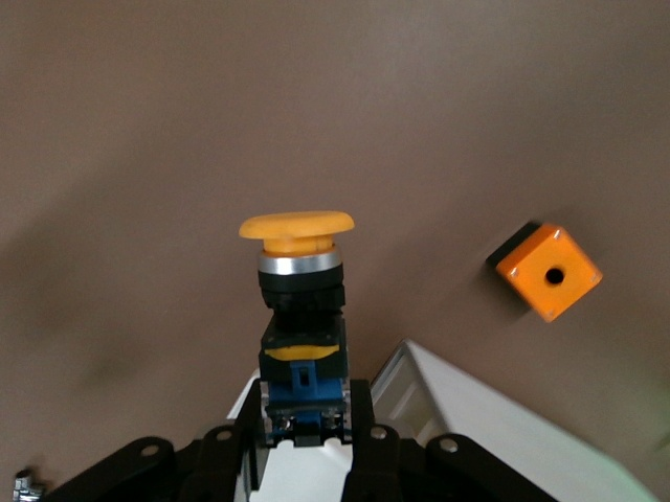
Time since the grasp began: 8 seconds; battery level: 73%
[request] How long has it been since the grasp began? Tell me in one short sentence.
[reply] It has been 8 seconds since the grasp began.
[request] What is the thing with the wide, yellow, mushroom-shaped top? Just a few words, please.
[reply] A push button
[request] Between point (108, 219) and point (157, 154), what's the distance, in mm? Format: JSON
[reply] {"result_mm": 98}
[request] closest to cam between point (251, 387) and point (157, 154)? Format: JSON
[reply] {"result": "point (251, 387)"}
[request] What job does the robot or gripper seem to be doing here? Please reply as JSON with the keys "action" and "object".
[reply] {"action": "holding, perhaps to assemble or move it", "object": "yellow-topped push button"}
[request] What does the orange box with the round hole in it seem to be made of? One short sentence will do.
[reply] It seems to be made of plastic.
